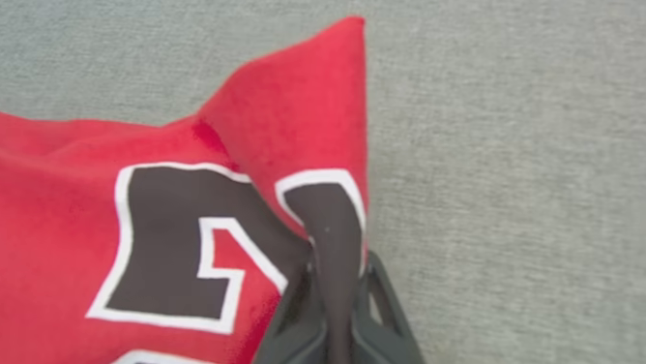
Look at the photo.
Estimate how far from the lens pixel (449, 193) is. Looks like 14.1 centimeters.
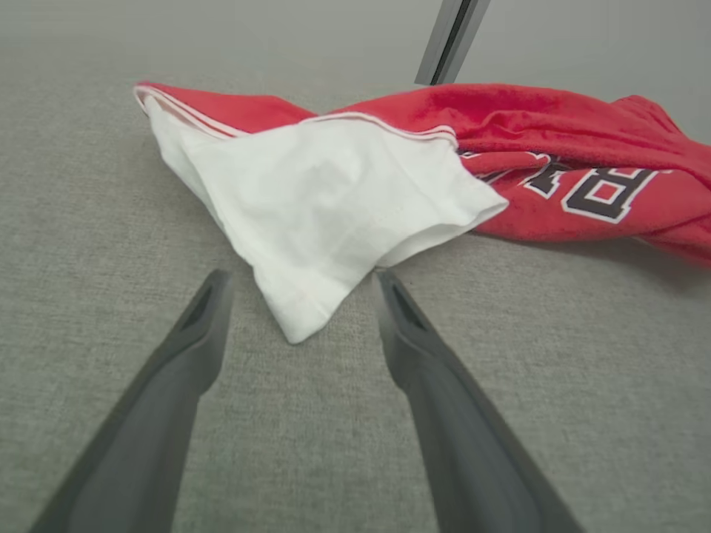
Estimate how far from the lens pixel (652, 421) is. Looks like 15.1 centimeters.
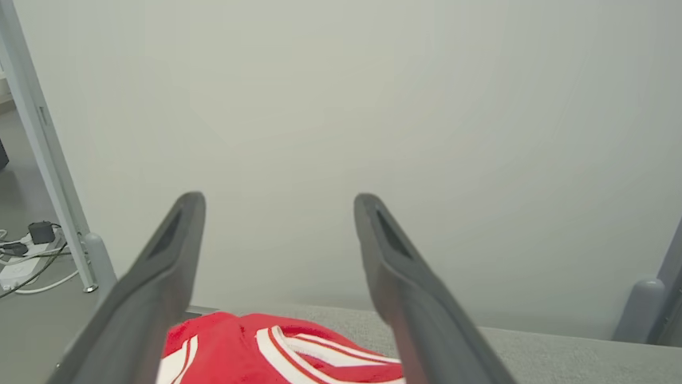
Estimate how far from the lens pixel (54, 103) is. Looks like 61.1 centimeters.
